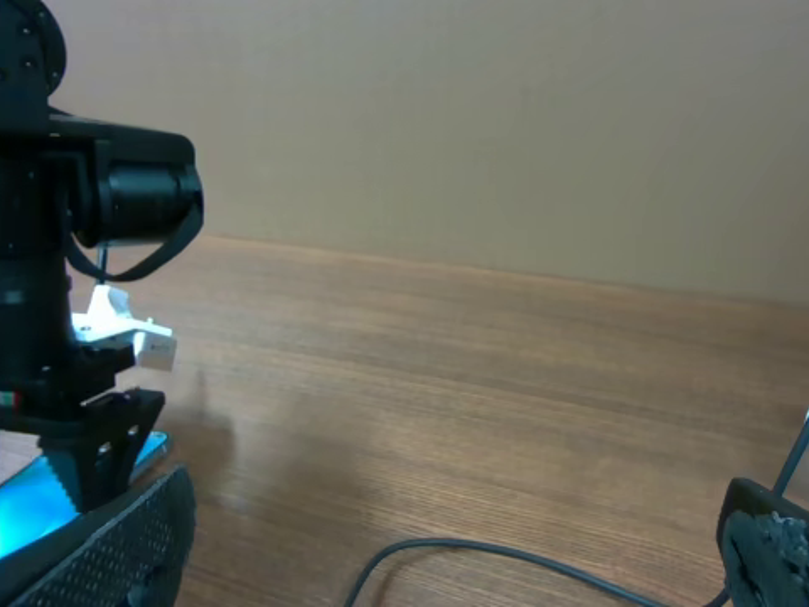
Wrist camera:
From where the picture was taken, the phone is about twenty-eight centimetres away.
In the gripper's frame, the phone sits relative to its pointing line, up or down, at fourteen centimetres down.
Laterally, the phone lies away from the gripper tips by twenty-two centimetres to the left.
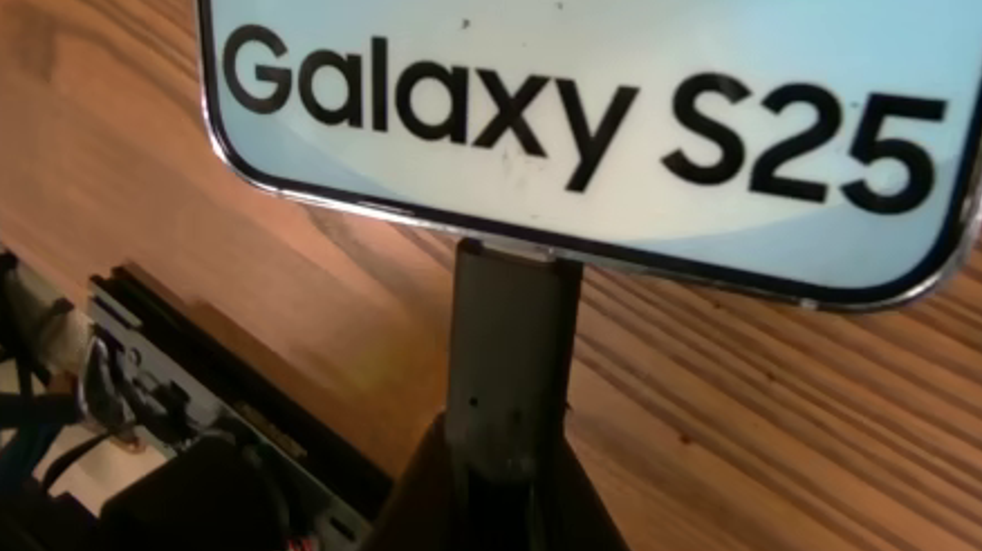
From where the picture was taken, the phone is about six centimetres away.
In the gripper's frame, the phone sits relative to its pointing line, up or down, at six centimetres up.
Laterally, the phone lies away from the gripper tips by one centimetre to the right.
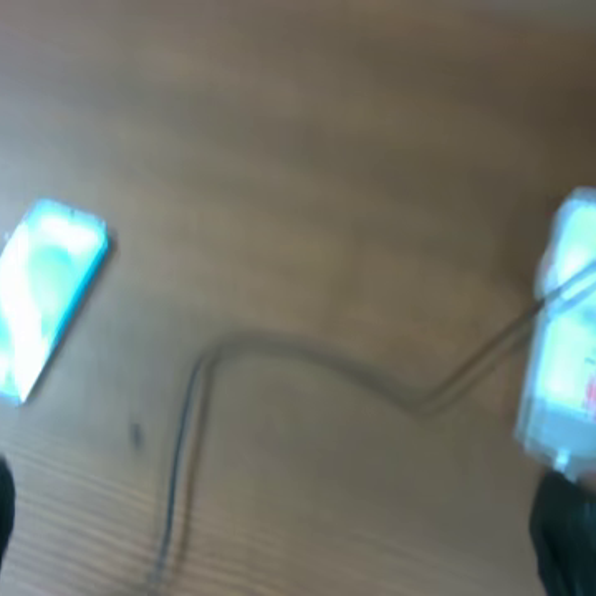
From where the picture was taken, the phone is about forty-two centimetres away.
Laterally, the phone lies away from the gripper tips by nineteen centimetres to the left.
